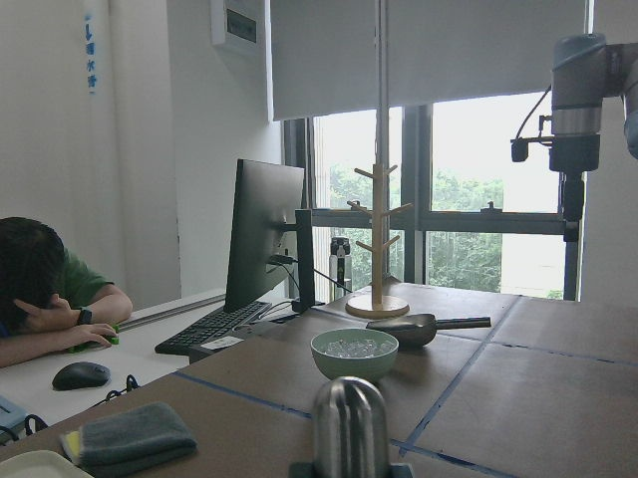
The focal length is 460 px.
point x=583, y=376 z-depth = 70.0 cm
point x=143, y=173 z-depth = 242.3 cm
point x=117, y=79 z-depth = 242.6 cm
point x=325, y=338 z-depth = 74.8 cm
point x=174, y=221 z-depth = 235.8 cm
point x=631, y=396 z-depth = 63.1 cm
